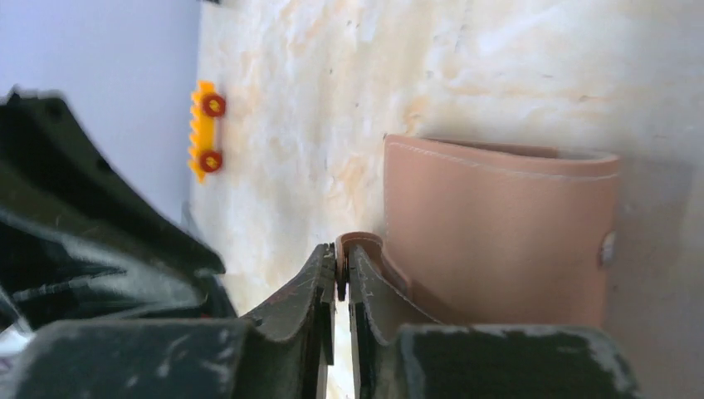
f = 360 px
Q1. Left or right: which way must the jaws travel to line up with the yellow toy car at (208, 108)?
A. left
B. right
A1. A. left

Q2. What is the remaining forward travel for the fingers to reach the yellow toy car at (208, 108)?
A. 16.4 centimeters
B. 27.1 centimeters
A2. B. 27.1 centimeters

